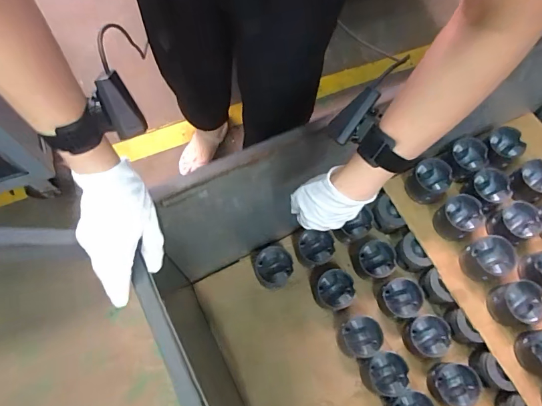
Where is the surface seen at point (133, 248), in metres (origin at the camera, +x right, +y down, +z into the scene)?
(-0.169, 0.056, 0.478)

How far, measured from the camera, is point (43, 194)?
112.0cm

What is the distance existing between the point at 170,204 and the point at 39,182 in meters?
0.730

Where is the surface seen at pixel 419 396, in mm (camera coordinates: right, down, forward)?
(319, 416, 836)

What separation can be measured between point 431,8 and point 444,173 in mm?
916

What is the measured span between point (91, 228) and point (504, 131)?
984 mm

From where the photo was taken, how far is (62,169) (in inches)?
45.27

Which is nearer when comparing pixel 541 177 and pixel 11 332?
pixel 541 177

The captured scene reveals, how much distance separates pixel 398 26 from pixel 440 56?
4.507 feet

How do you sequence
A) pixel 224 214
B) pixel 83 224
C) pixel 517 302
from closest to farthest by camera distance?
pixel 83 224 → pixel 224 214 → pixel 517 302

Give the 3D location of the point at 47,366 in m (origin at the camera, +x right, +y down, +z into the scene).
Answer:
(-0.591, 0.433, 1.024)

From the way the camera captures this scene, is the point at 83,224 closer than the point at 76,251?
Yes

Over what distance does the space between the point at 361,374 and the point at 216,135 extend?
806 millimetres

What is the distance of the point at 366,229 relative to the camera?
3.102ft

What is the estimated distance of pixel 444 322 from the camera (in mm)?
880

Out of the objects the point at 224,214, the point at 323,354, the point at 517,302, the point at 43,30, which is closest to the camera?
the point at 43,30

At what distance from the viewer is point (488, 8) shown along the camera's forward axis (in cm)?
29.6

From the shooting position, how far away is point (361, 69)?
1.430 meters

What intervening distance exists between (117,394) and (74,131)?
0.852 meters

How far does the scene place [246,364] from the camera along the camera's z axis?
0.886 m

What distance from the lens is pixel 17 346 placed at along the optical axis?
1030mm

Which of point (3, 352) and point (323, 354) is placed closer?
point (323, 354)

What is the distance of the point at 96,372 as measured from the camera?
1026 millimetres
